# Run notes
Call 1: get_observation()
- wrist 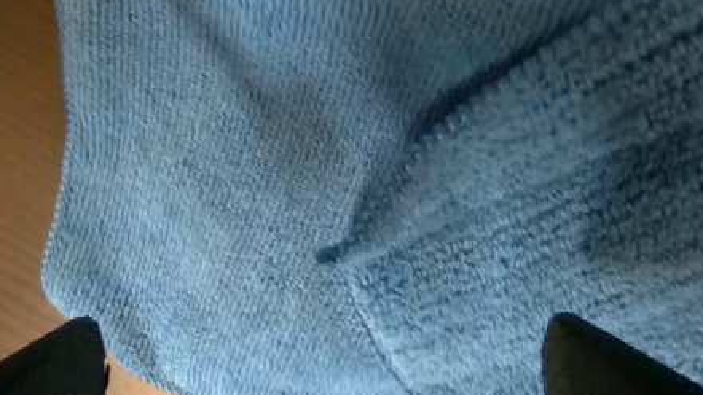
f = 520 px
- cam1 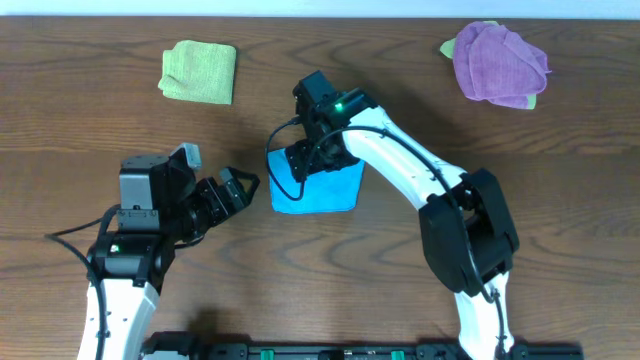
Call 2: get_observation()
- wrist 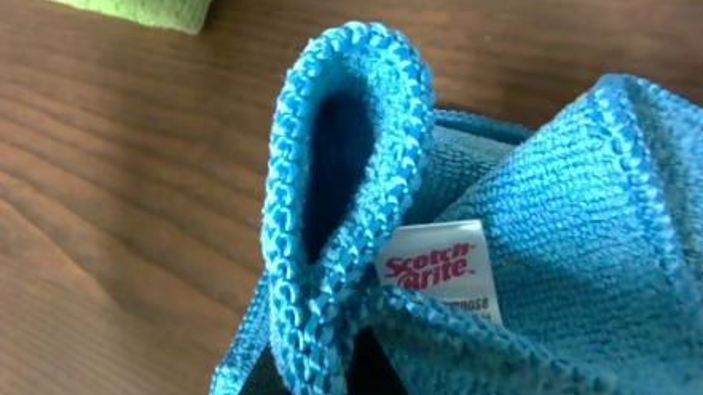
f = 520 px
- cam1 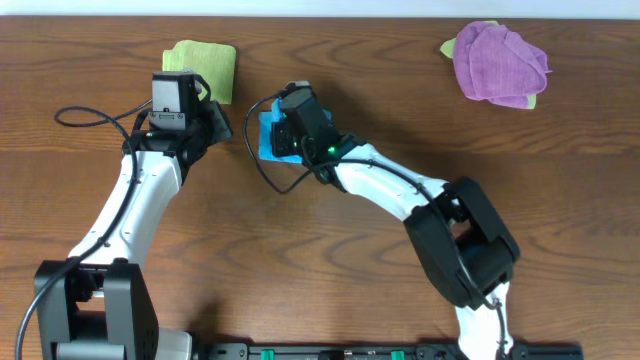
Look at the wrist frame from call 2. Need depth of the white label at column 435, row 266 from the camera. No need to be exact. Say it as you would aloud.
Twelve centimetres

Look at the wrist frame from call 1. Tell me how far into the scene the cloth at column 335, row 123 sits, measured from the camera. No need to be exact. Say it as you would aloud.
Thirteen centimetres

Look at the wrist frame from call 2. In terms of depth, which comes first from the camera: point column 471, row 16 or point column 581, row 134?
Point column 581, row 134

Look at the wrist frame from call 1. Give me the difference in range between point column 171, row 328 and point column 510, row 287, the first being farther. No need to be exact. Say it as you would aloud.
Two centimetres

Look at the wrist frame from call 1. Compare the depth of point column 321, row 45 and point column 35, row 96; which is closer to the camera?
Point column 321, row 45

